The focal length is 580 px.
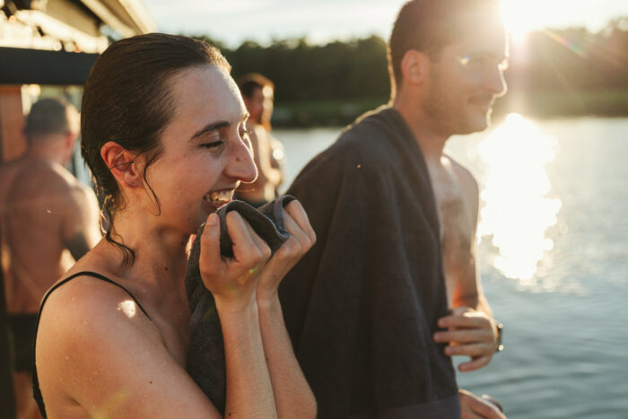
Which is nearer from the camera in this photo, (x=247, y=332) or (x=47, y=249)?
(x=247, y=332)

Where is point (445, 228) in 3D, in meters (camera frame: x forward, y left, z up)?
(2.71, -0.61, -0.09)

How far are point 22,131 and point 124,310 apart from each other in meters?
3.06

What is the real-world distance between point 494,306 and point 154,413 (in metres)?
6.80

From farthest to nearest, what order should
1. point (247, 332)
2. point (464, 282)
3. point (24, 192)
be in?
point (24, 192) → point (464, 282) → point (247, 332)

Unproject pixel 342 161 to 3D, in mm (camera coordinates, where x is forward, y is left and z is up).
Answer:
(2320, -113, 193)

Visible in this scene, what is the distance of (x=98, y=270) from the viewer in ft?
4.53

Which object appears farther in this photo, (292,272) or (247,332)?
(292,272)

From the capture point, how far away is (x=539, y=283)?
8172mm

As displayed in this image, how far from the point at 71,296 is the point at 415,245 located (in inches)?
55.7

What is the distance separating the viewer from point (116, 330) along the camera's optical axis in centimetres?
126

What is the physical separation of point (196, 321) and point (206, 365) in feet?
0.37

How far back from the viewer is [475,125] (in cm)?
249

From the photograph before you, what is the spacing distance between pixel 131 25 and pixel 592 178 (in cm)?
1254

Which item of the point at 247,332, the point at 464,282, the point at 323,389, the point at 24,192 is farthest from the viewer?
the point at 24,192

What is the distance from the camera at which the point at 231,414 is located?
132cm

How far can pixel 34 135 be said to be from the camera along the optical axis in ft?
12.2

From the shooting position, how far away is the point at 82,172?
5.75 meters

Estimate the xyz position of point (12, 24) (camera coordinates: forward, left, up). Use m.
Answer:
(3.88, 2.01, 1.23)

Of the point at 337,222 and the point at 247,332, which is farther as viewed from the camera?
the point at 337,222

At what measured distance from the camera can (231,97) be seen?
1433 millimetres

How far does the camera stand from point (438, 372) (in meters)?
2.25

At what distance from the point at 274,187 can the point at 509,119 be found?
47.0 metres
